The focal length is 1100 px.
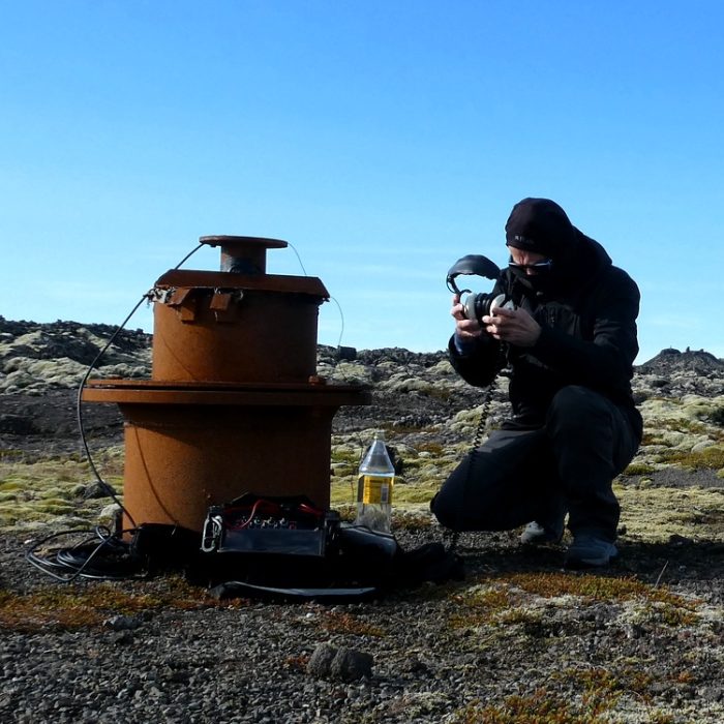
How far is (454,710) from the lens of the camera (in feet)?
11.3

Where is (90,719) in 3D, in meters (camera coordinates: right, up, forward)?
(-0.81, -1.07, 3.30)

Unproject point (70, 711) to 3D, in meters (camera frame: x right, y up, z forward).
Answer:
(-0.89, -1.07, 3.38)

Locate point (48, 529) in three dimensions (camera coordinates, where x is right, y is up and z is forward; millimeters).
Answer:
(-2105, -1120, 7391)

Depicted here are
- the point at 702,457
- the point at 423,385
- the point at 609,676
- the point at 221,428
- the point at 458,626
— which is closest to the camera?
the point at 609,676

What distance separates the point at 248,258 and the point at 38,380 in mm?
18283

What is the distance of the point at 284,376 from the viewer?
614cm

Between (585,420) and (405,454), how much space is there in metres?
7.37

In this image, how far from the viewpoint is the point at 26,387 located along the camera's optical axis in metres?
22.3

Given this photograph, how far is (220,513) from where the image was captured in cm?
543

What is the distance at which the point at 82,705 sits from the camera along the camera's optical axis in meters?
3.43

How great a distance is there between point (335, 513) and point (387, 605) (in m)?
0.65

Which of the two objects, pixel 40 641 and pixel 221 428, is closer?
pixel 40 641

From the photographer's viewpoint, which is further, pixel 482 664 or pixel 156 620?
pixel 156 620

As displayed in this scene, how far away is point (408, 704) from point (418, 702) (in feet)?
0.13

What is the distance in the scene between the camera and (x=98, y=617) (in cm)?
468

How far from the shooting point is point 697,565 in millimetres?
6043

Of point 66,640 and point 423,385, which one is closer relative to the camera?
point 66,640

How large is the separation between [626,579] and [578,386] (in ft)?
3.60

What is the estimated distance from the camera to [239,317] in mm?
6047

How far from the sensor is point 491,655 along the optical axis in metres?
4.16

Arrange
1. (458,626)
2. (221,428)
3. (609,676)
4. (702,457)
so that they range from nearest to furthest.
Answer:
(609,676) → (458,626) → (221,428) → (702,457)

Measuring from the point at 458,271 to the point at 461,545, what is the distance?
175 centimetres
